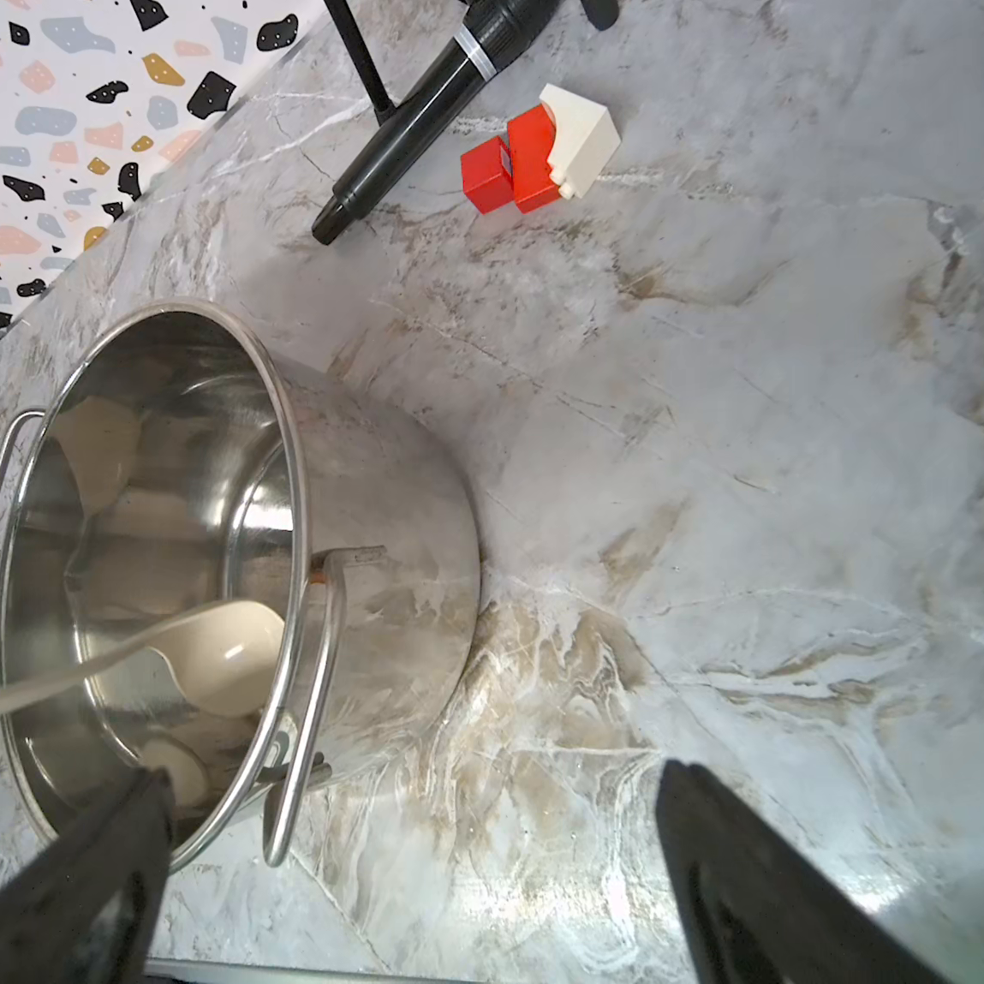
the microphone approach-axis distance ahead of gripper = 40cm
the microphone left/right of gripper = Right
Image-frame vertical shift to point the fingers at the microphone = Up
